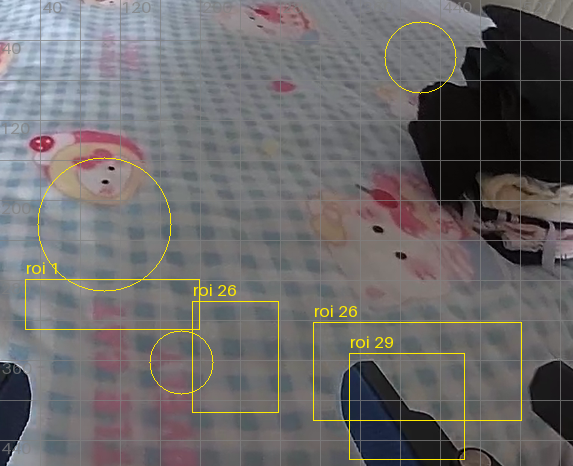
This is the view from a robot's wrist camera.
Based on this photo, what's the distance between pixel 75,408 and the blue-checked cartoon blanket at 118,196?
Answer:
21.5 centimeters
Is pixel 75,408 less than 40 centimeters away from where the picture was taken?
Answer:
yes
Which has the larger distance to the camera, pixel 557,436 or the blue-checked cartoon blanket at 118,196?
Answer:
the blue-checked cartoon blanket at 118,196
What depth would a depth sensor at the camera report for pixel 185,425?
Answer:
27.2 centimeters
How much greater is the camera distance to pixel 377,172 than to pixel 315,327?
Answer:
19.0 centimeters
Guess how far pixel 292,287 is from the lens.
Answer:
37.6 centimeters
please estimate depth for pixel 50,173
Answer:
41.5 centimeters
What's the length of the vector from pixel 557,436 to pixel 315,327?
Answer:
22.9 centimeters
